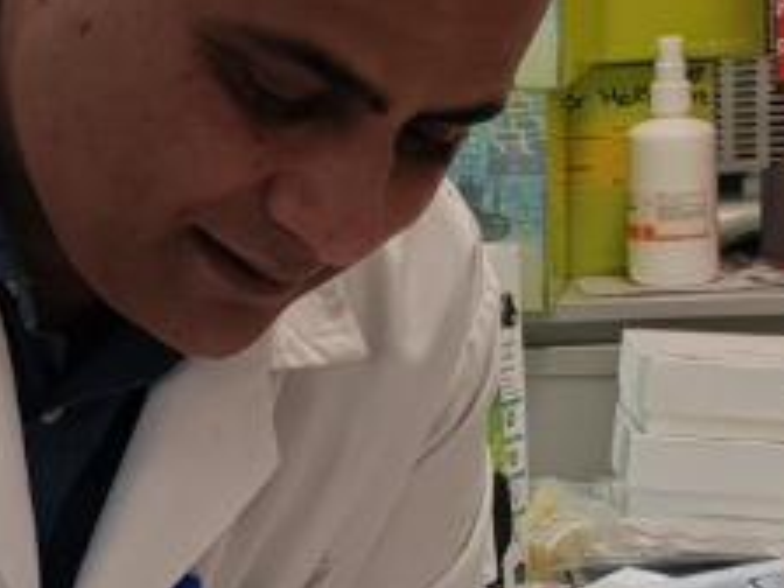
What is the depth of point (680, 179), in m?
2.301
